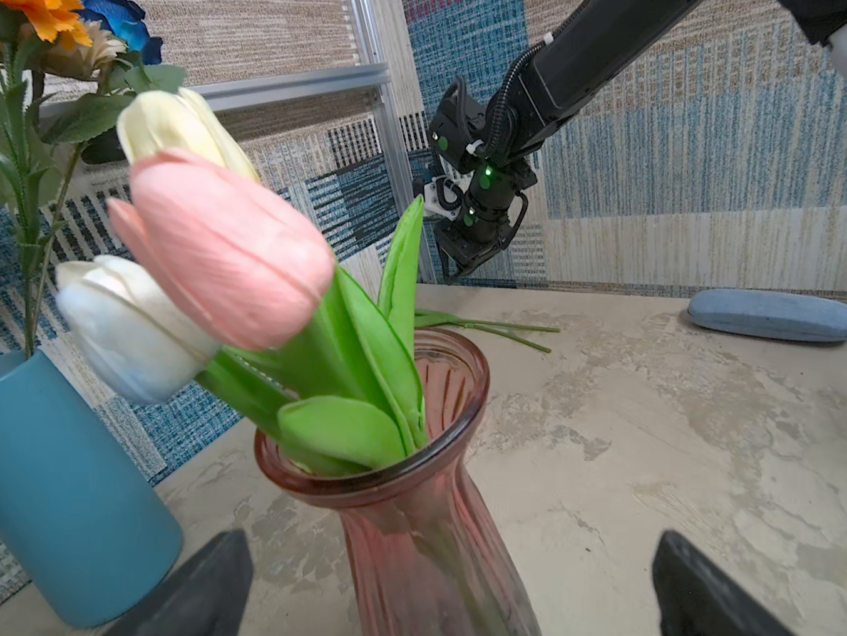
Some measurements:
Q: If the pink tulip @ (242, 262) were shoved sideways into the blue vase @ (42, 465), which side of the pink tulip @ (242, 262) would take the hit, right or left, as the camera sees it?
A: left
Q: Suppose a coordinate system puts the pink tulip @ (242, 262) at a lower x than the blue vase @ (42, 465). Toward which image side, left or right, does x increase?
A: left
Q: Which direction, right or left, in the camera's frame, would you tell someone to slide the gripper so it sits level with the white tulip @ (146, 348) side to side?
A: left
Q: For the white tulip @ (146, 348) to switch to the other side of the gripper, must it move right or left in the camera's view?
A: right
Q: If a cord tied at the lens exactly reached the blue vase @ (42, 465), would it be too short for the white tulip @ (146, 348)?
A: no
